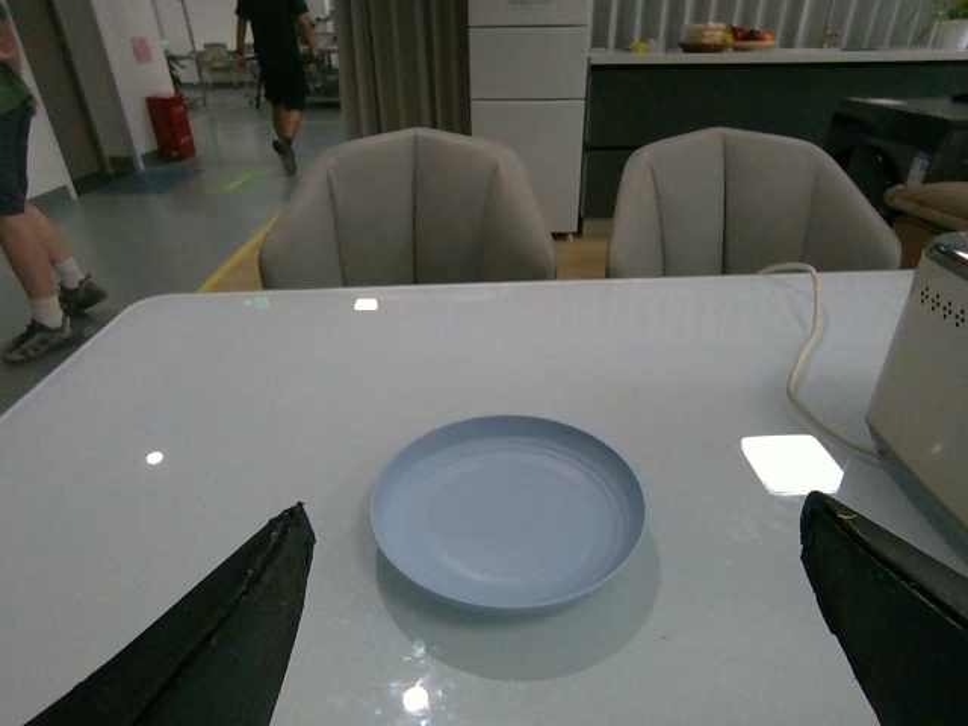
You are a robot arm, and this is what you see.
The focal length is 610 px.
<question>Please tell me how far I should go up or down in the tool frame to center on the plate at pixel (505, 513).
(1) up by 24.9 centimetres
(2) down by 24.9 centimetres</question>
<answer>2</answer>
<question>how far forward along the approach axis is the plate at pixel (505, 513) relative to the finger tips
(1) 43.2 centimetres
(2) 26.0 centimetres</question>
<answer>2</answer>
